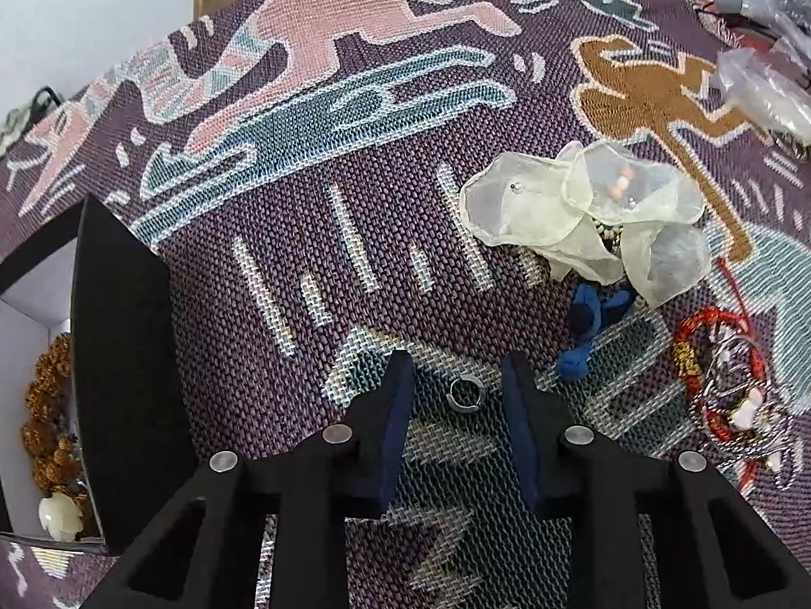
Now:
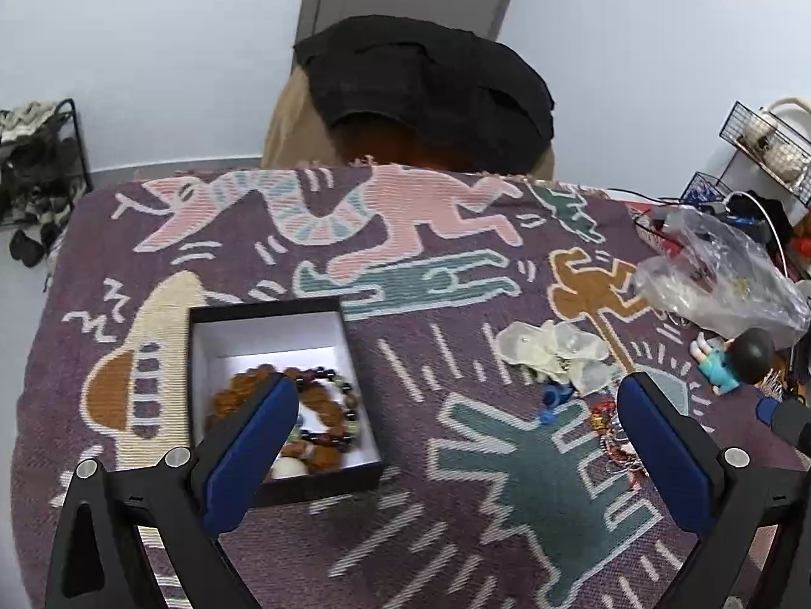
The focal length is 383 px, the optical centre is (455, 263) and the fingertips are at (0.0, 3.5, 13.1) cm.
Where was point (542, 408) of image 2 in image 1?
[564, 342]
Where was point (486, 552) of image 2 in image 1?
out of view
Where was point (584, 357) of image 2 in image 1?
[651, 218]
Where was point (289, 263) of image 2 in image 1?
[145, 154]
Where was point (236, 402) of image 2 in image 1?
[38, 404]
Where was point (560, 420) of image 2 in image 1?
[605, 364]
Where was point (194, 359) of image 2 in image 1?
out of view
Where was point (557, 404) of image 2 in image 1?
[599, 330]
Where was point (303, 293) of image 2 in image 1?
[149, 192]
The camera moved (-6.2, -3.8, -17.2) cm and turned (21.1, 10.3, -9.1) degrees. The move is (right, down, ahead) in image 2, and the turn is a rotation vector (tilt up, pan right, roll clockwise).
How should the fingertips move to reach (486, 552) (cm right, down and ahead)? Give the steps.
Match in image 1: out of view, so can't triangulate
Estimated depth ≈ 19.4 cm
Right of the camera ≈ 2.0 cm
Down from the camera ≈ 18.6 cm
From the fingertips = (right, down, depth) - fingertips = (2.0, 18.6, 19.4) - (0.0, 3.5, 13.1) = (2.0, 15.1, 6.3) cm
Is that point where the fingertips would close? no
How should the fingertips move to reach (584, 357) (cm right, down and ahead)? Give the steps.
Match in image 1: (651, 218)
Lens distortion: too large to triangulate
Estimated depth ≈ 30.2 cm
Right of the camera ≈ 10.8 cm
Down from the camera ≈ 7.9 cm
From the fingertips = (right, down, depth) - fingertips = (10.8, 7.9, 30.2) - (0.0, 3.5, 13.1) = (10.8, 4.4, 17.1) cm
Is that point where the fingertips would close? no
